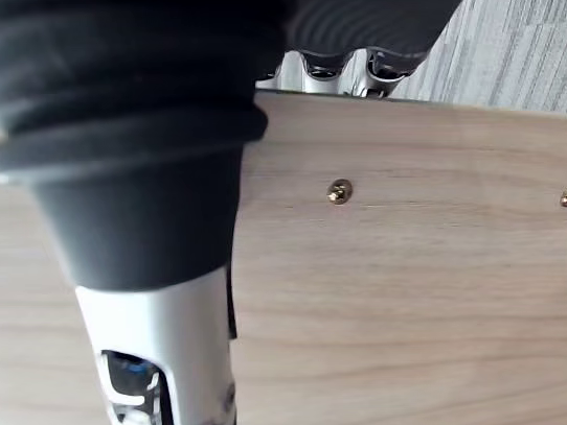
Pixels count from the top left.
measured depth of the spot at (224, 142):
6.7 centimetres
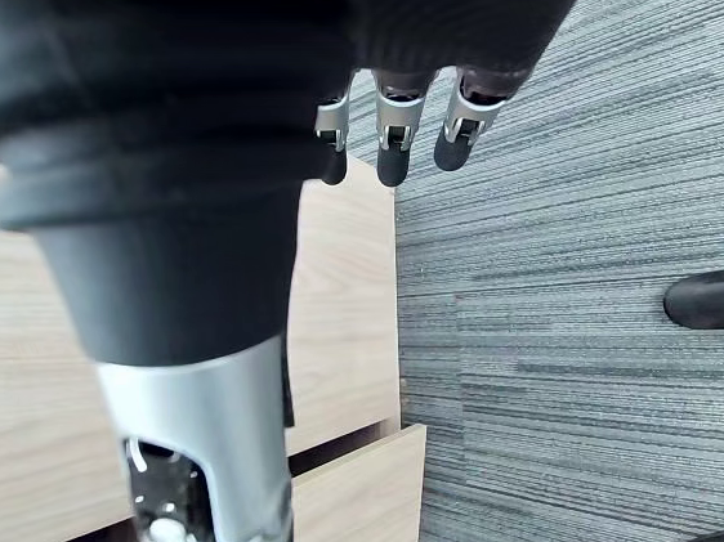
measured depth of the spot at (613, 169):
55.0 centimetres
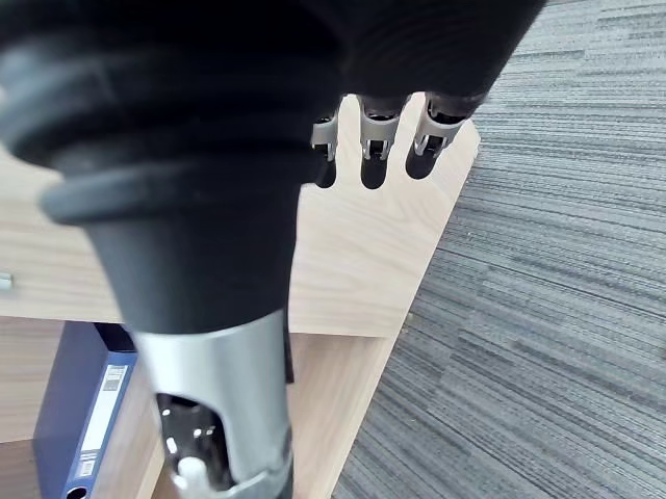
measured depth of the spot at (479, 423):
54.8 centimetres
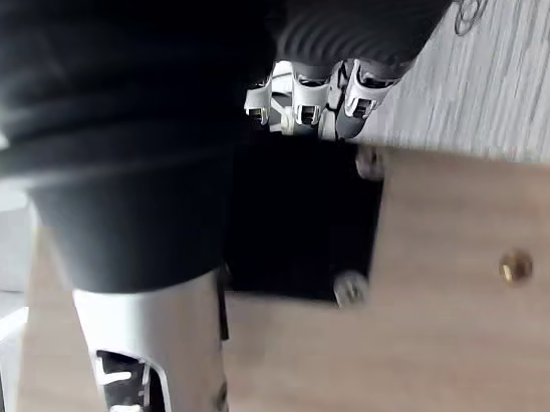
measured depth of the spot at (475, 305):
11.6 centimetres
